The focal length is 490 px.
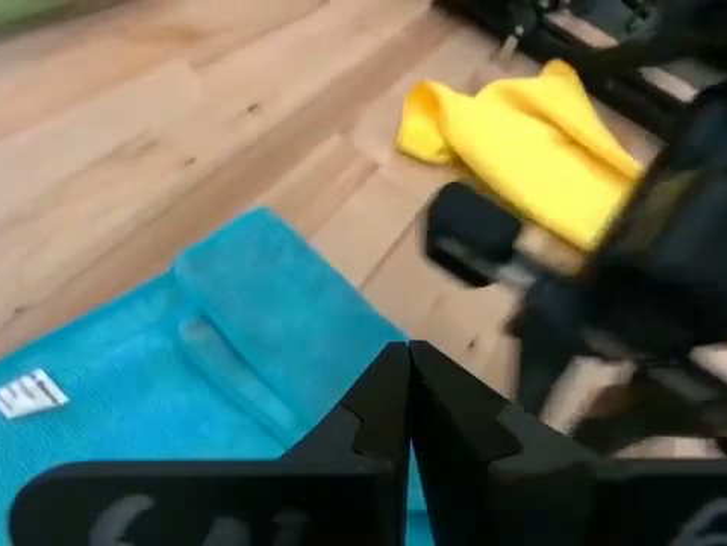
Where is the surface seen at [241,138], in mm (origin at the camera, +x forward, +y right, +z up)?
(345, -86, 94)

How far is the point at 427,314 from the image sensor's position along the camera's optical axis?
30.8 centimetres

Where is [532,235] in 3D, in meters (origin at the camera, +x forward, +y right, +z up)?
(0.379, 0.130, 0.028)

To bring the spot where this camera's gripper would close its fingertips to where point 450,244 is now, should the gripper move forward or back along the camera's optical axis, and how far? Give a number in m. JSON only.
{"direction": "forward", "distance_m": 0.108}

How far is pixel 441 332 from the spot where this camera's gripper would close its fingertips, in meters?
0.198

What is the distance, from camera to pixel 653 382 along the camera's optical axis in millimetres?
181

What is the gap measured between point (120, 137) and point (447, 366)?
0.299 metres

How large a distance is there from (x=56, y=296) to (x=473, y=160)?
0.971 feet

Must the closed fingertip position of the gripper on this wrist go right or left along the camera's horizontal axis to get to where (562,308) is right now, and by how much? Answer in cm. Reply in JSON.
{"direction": "right", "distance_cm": 6.7}

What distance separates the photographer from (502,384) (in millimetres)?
295

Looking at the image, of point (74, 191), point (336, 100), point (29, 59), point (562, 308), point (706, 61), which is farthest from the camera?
point (336, 100)

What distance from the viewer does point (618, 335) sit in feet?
0.612

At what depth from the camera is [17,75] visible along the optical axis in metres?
0.314

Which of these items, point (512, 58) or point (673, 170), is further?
point (512, 58)

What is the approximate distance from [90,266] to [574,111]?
1.448 feet

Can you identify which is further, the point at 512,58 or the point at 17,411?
the point at 512,58

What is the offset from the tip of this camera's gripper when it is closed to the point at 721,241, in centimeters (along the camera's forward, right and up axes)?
(3.2, 9.5, 2.9)

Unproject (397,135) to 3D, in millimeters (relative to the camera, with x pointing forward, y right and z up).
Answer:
(400, 28, 111)

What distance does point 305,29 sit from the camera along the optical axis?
0.450 m

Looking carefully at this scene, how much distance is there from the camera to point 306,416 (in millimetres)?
243

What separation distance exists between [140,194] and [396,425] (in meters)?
0.273

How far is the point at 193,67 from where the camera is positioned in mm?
372

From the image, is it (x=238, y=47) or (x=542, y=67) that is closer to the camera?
(x=238, y=47)

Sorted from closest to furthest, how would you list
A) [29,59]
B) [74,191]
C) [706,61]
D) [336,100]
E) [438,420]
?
1. [438,420]
2. [706,61]
3. [74,191]
4. [29,59]
5. [336,100]

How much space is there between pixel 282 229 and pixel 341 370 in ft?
0.310

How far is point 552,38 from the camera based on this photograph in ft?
1.788

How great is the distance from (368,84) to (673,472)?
436mm
